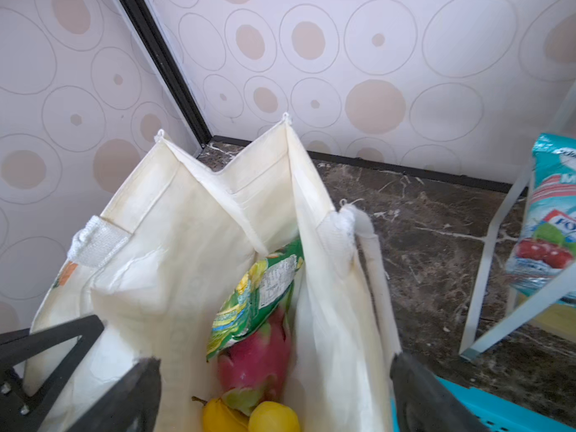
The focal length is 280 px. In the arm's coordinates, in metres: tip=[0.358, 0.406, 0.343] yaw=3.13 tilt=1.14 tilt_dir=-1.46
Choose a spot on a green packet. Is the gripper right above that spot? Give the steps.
Green packet: at (264, 288)
Where the gripper would land: (339, 421)
Error right in the picture ≈ -0.063 m
Error up in the picture ≈ 0.118 m
Picture right, in the arm's axes = (cos(yaw), sin(yaw)) = (cos(3.13), sin(3.13)) = (-1.000, 0.012)
Picture up, in the arm's axes = (-sin(yaw), cos(yaw)) = (-0.012, -1.000)
Move = error right · picture right + error up · picture up = -0.063 · (-1.000, 0.012) + 0.118 · (-0.012, -1.000) = (0.062, -0.119) m
New position = tip + move = (0.358, 0.406) + (0.062, -0.119) = (0.420, 0.287) m
Length of the move = √(0.062² + (-0.119)²) = 0.134 m
Lined up (within 0.02 m)? 0.134 ≥ 0.02, so no
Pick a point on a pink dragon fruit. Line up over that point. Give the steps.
Pink dragon fruit: at (252, 364)
Where the gripper would land: (339, 421)
Error right in the picture ≈ -0.084 m
Error up in the picture ≈ 0.047 m
Picture right, in the arm's axes = (cos(yaw), sin(yaw)) = (cos(3.13), sin(3.13)) = (-1.000, 0.012)
Picture up, in the arm's axes = (-sin(yaw), cos(yaw)) = (-0.012, -1.000)
Move = error right · picture right + error up · picture up = -0.084 · (-1.000, 0.012) + 0.047 · (-0.012, -1.000) = (0.083, -0.048) m
New position = tip + move = (0.358, 0.406) + (0.083, -0.048) = (0.441, 0.358) m
Length of the move = √(0.083² + (-0.048)²) = 0.096 m
Lined up before moving (within 0.02 m)? 0.096 ≥ 0.02, so no
